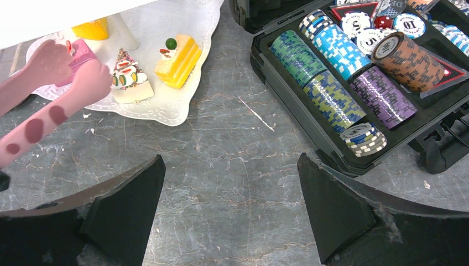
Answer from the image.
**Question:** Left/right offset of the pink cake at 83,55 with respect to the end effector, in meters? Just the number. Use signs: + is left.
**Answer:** 0.198

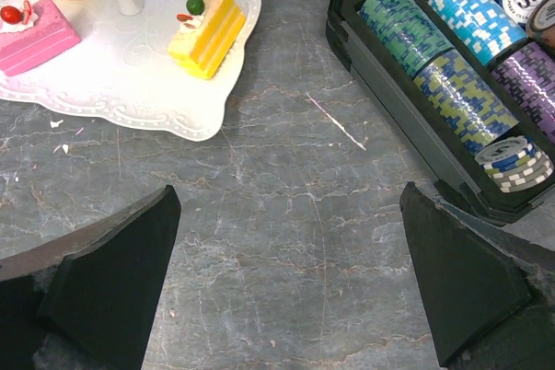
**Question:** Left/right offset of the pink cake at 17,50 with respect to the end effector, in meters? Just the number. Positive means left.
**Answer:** 0.221

